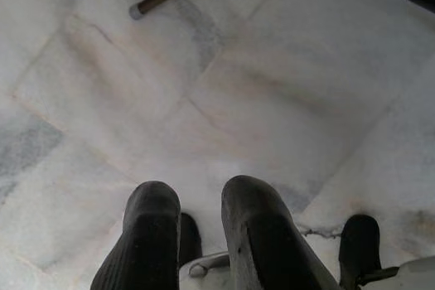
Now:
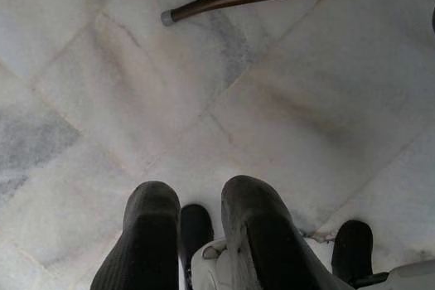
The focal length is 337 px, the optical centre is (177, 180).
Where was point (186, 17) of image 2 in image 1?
[153, 8]
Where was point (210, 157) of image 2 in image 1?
[194, 141]
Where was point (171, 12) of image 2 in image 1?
[138, 4]
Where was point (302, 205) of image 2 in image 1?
[292, 179]
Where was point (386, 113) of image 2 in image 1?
[364, 77]
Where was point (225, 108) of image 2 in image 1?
[203, 92]
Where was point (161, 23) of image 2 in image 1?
[130, 17]
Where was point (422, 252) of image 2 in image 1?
[420, 212]
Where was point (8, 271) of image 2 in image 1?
[7, 278]
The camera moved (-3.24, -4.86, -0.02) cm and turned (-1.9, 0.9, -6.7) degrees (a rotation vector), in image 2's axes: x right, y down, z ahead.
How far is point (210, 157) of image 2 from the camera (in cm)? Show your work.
In image 1: (194, 141)
Lens distortion: small
Without the rotation = (194, 141) rotated by (1.9, -0.9, 6.7) degrees = (194, 132)
Parallax in y = 132 - 157 = -25 px
Pixels from centre = 132 - 180 = -48 px
Depth = (focal length × move down - pixels from centre × move ahead) / parallax = (337 × (-4.86) - (-48) × (-0.02)) / (-25) = (-1637.82 - 0.96) / (-25) = -1638.78 / (-25) = 65.6 cm
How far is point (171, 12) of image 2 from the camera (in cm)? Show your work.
In image 1: (138, 4)
Lens distortion: small
Without the rotation = (138, 4) rotated by (1.9, -0.9, 6.7) degrees = (154, -14)
Parallax in y = -14 - 12 = -26 px
Pixels from centre = -14 - 180 = -194 px
Depth = (focal length × move down - pixels from centre × move ahead) / parallax = (337 × (-4.86) - (-194) × (-0.02)) / (-26) = (-1637.82 - 3.88) / (-26) = -1641.7 / (-26) = 63.1 cm
